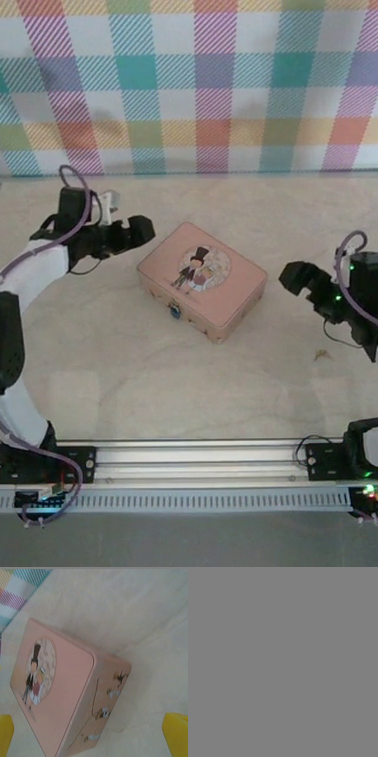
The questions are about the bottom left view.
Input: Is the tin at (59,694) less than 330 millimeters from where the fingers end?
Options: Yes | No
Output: Yes
